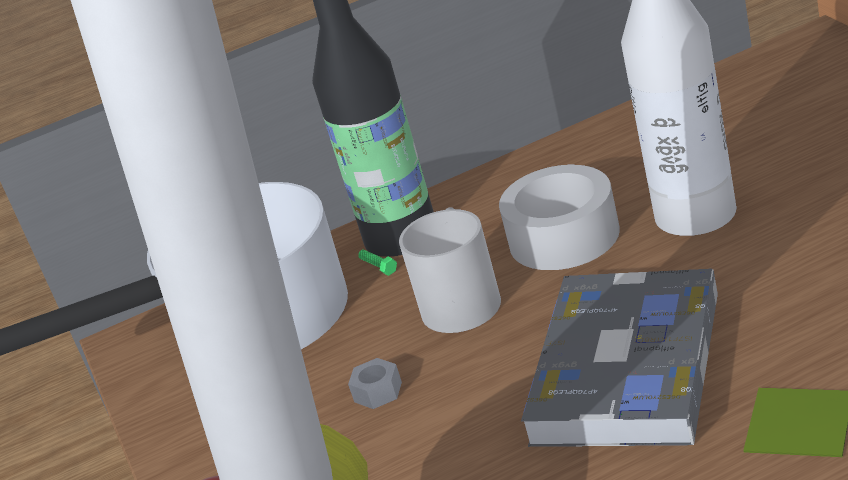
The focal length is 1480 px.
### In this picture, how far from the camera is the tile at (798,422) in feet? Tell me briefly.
Close to 3.6 feet.

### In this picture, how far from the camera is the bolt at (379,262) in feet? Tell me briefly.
Close to 4.7 feet.

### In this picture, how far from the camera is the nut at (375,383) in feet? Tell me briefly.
Close to 4.1 feet.

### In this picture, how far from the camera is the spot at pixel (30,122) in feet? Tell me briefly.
Close to 13.9 feet.

